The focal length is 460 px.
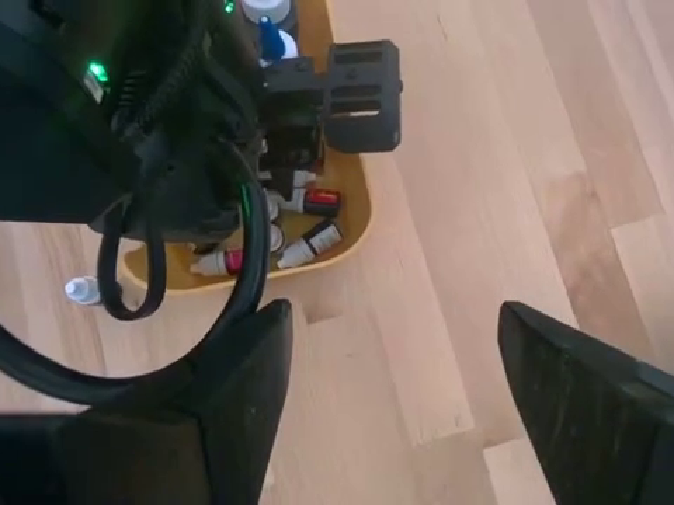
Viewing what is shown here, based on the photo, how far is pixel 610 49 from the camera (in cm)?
35.4

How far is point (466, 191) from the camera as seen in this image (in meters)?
0.339

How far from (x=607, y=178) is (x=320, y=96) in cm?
25.4

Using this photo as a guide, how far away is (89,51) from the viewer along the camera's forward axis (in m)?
0.100

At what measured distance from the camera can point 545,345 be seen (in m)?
0.082

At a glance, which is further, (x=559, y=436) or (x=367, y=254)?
(x=367, y=254)

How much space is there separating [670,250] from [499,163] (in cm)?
14.4

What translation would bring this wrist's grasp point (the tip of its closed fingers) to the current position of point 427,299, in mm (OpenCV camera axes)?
(50, 15, 217)

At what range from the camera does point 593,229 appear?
33.2 centimetres

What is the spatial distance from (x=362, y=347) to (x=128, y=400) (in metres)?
0.267

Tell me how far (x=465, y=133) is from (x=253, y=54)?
20.3 centimetres

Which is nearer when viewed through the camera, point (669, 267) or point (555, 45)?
point (669, 267)

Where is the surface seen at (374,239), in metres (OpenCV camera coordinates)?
(0.028, -0.010, 0.334)

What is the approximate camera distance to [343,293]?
32.8cm

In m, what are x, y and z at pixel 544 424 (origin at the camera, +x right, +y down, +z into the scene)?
(0.039, 0.033, 0.084)

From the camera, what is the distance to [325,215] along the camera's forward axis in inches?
12.66

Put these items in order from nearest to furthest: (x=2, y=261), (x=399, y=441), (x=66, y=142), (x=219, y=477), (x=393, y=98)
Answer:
(x=219, y=477), (x=66, y=142), (x=393, y=98), (x=399, y=441), (x=2, y=261)

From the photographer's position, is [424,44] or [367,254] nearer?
[367,254]

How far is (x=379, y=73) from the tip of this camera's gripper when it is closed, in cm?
13.0

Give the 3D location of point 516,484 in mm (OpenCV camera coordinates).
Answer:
(123, 159, 304)

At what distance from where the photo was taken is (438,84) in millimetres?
353

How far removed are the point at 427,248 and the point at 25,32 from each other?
0.278m

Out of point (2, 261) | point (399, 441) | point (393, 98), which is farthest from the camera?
point (2, 261)

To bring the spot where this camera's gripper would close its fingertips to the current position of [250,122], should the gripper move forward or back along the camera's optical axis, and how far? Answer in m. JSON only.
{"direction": "forward", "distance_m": 0.072}

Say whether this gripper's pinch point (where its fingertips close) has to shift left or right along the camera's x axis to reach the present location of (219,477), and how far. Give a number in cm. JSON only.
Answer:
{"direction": "left", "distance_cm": 3.3}

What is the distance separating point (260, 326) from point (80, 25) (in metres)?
0.074

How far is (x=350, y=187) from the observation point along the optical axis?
12.22 inches
